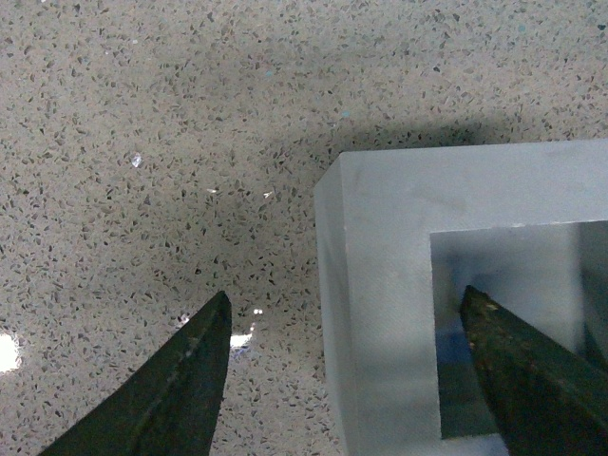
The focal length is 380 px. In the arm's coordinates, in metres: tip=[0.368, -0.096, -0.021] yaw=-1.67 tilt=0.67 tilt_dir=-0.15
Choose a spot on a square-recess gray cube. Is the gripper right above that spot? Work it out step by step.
Square-recess gray cube: at (374, 286)
Spot straight below the gripper: (341, 302)
Gap right in the picture ≈ 0.006 m
Gap up in the picture ≈ 0.005 m
Picture right, in the arm's axes = (cos(yaw), sin(yaw)) = (cos(-1.67), sin(-1.67)) = (-0.099, -0.995)
Picture up, in the arm's axes = (-sin(yaw), cos(yaw)) = (0.995, -0.099)
Move = gap right × picture right + gap up × picture up = 0.006 × (-0.099, -0.995) + 0.005 × (0.995, -0.099) = (0.004, -0.006) m
New position = tip + move = (0.368, -0.096) + (0.004, -0.006) = (0.372, -0.102) m
Length of the move = √(0.004² + (-0.006)²) = 0.007 m
Lined up (within 0.02 m)? 0.007 < 0.02, so yes
